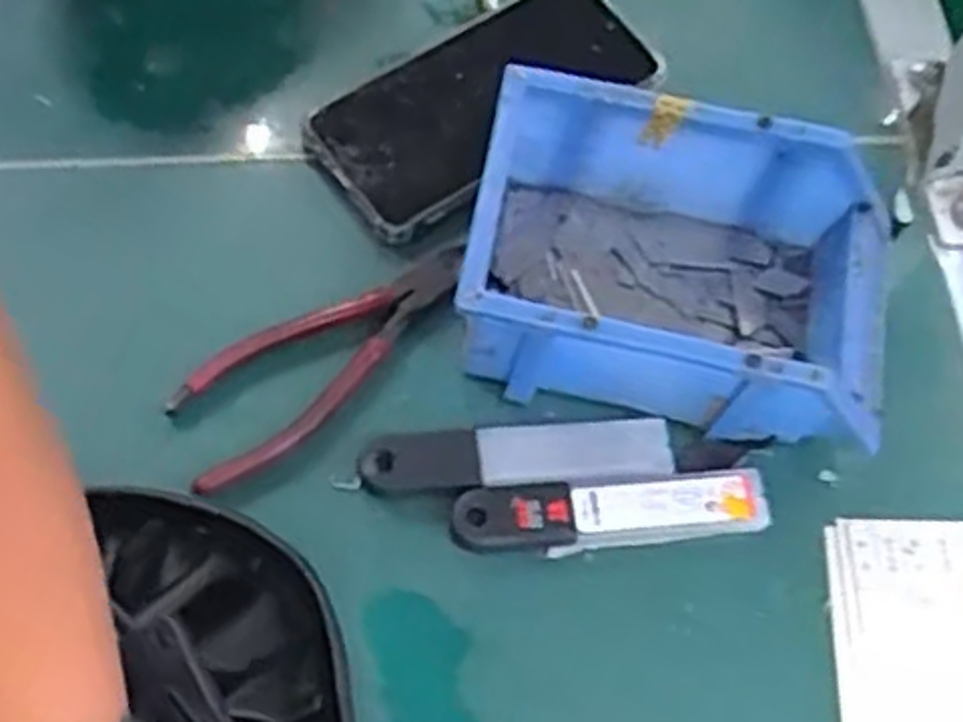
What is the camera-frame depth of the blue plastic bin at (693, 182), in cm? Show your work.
Edge pixels: (469, 224), (883, 302)
Actual size parallel to the image plane: about 17.4 cm
Size in the image = sqrt((883 - 469)^2 + (302 - 224)^2) = 421 px
Focal length: about 1160 px
Distance from the camera = focal length * actual size / size in the image = 1160 * 17.4 / 421 = 47.9 cm
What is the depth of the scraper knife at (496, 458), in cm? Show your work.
Edge pixels: (356, 468), (672, 446)
Actual size parallel to the image plane: about 13.1 cm
Size in the image = sqrt((672 - 356)^2 + (468 - 446)^2) = 317 px
Distance from the camera = focal length * actual size / size in the image = 1160 * 13.1 / 317 = 47.9 cm
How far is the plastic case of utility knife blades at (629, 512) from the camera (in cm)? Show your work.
Edge pixels: (449, 529), (767, 503)
Actual size parallel to the image plane: about 12.9 cm
Size in the image = sqrt((767 - 449)^2 + (529 - 503)^2) = 319 px
Distance from the camera = focal length * actual size / size in the image = 1160 * 12.9 / 319 = 46.9 cm
